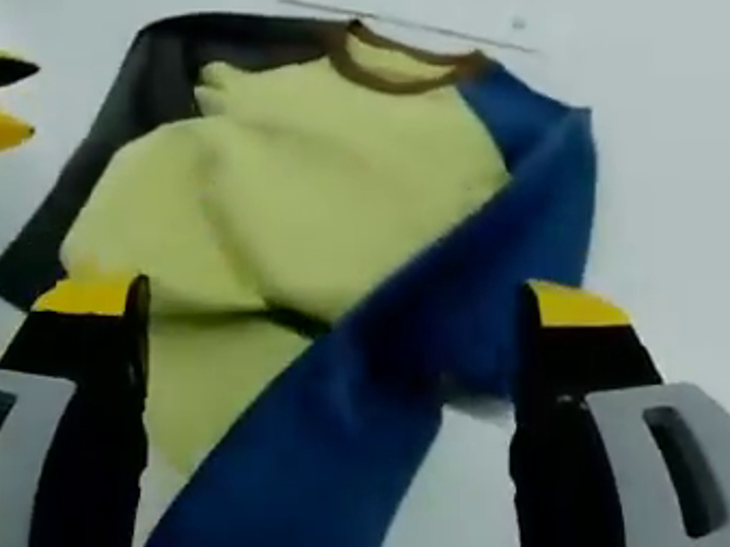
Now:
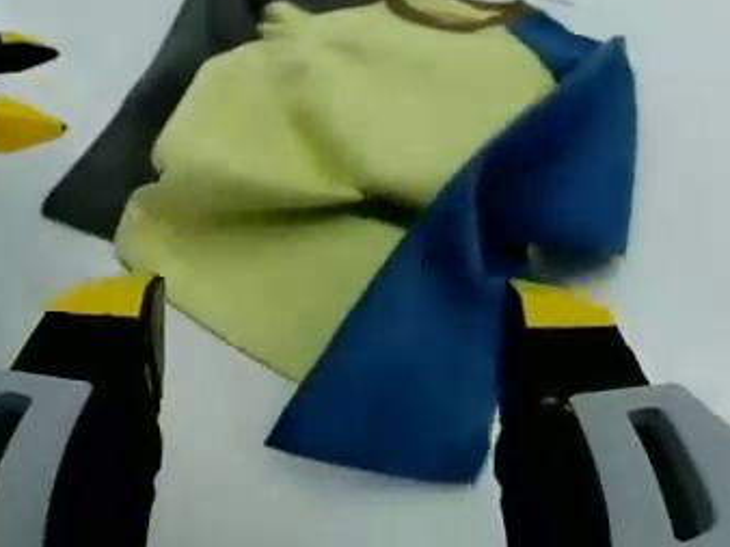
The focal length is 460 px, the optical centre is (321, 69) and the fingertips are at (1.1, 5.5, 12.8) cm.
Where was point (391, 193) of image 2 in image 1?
[297, 305]
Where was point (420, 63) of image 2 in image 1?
[356, 138]
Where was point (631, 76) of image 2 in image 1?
[593, 163]
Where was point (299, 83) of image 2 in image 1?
[210, 175]
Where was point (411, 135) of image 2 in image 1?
[326, 236]
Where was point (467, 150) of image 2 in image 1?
[387, 260]
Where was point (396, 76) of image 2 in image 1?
[328, 156]
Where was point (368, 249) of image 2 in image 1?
[269, 358]
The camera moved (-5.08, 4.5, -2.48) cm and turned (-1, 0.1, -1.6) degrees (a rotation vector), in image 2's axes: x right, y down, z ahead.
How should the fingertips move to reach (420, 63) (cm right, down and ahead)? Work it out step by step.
In image 1: (356, 138)
Lens distortion: small
With the camera's turn undone = (356, 138) rotated by (1, -0.1, 1.6) degrees = (353, 131)
Disparity in y = 131 − 63 = 68 px
Pixels from centre = 131 − 69 = 62 px
Depth = (focal length × move down − pixels from centre × move ahead) / disparity = (460 × 4.5 − 62 × (-2.48)) / 68 = (2070 − (-153.76)) / 68 = 2223.76 / 68 = 32.7 cm
Right of the camera = (x − centre x) × depth / focal length = (420 − 321) × 32.7 / 460 = 7.0 cm
Down from the camera = (y − centre y) × depth / focal length = (63 − 69) × 32.7 / 460 = -0.4 cm
Offset = (right, down, depth) − fingertips = (7.0, -0.4, 32.7) − (1.1, 5.5, 12.8) = (5.9, -5.9, 19.9) cm
Would closing now pinch that exact spot? no
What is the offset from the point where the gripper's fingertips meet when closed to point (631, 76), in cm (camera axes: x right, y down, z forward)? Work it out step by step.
In image 1: (593, 163)
Lens distortion: too large to triangulate
Depth ≈ 24.8 cm
Right of the camera ≈ 20.0 cm
Down from the camera ≈ 0.5 cm
Offset = (right, down, depth) − fingertips = (20.0, 0.5, 24.8) − (1.1, 5.5, 12.8) = (18.9, -5.0, 12.0) cm
Would closing now pinch that exact spot? no
